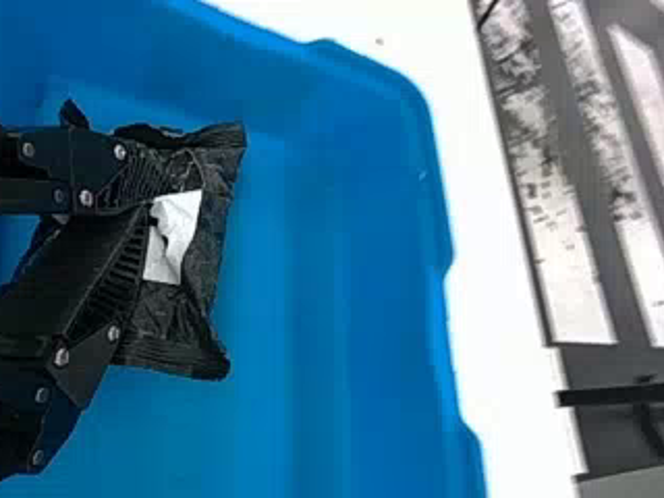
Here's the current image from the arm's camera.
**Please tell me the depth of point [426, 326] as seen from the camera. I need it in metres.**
about 0.229m

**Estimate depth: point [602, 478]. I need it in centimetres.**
about 152.4cm

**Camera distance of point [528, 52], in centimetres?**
about 232.6cm

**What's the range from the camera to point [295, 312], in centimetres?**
about 26.5cm

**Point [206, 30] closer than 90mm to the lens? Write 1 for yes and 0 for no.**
0

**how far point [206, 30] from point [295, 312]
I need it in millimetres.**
about 158mm

